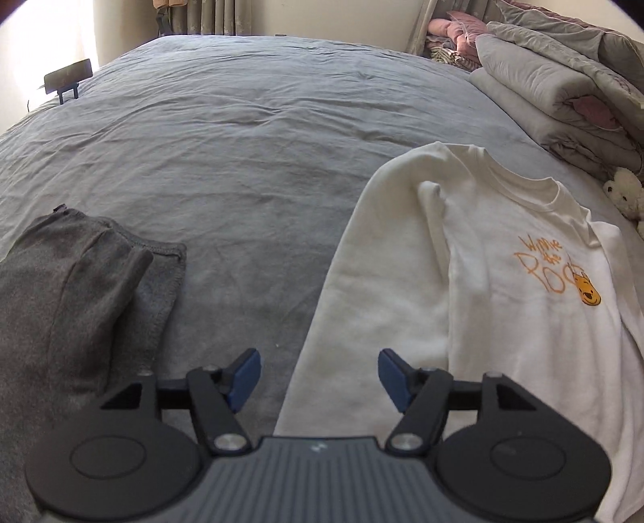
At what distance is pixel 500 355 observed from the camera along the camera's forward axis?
0.19m

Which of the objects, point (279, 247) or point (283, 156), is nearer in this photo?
point (279, 247)

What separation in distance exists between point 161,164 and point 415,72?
34.37 inches

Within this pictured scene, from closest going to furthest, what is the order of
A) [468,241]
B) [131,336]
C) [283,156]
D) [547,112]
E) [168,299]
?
[131,336] < [168,299] < [468,241] < [283,156] < [547,112]

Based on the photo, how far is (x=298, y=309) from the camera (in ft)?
0.67

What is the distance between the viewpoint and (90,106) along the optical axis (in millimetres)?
455

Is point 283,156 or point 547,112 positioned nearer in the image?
point 283,156

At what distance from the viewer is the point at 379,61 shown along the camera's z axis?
2.580 feet

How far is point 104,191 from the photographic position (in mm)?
263

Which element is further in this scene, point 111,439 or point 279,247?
point 279,247

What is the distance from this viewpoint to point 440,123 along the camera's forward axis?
46.6 centimetres

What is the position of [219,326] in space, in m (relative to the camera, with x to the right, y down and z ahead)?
(-0.065, 0.029, 0.189)

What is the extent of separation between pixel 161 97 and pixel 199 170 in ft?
1.08

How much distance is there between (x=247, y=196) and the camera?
271 millimetres

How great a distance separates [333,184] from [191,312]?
0.19 metres

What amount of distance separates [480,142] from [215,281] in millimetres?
508

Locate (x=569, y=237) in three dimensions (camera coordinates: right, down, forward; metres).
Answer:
(0.349, -0.063, 0.306)

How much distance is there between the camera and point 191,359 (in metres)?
0.17

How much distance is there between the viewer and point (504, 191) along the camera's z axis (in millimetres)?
333

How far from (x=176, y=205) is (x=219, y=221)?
0.177 feet

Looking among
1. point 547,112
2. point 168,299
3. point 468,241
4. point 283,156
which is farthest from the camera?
point 547,112

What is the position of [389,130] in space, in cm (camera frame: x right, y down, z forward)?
(10.8, -23.2, 40.5)

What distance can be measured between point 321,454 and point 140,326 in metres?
0.14
